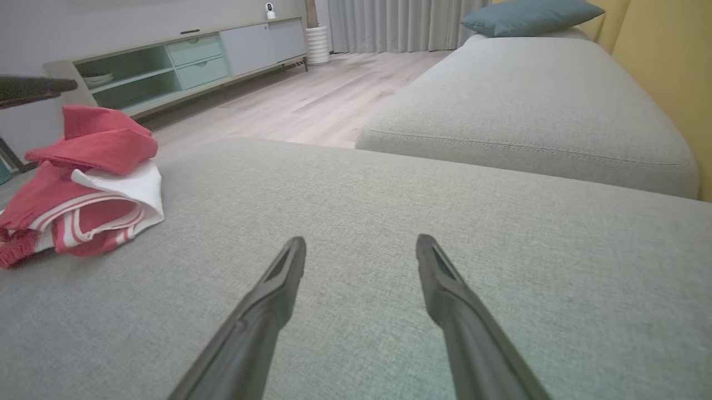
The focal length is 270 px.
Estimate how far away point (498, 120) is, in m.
0.46
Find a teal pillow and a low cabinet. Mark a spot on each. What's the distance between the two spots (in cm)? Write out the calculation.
Teal pillow: at (531, 16), depth ≈ 115.3 cm
Low cabinet: at (183, 61), depth ≈ 183.6 cm
Gap in the image plane ≈ 195.9 cm
Depth gap = 183.6 − 115.3 = 68.3 cm
Total distance = √(gap in the image plane² + depth gap²) = √(195.9² + 68.3²) = 207.5 cm
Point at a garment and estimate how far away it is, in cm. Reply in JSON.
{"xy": [95, 145], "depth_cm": 26.2}
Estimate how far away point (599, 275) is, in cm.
16.7
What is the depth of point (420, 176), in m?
0.30
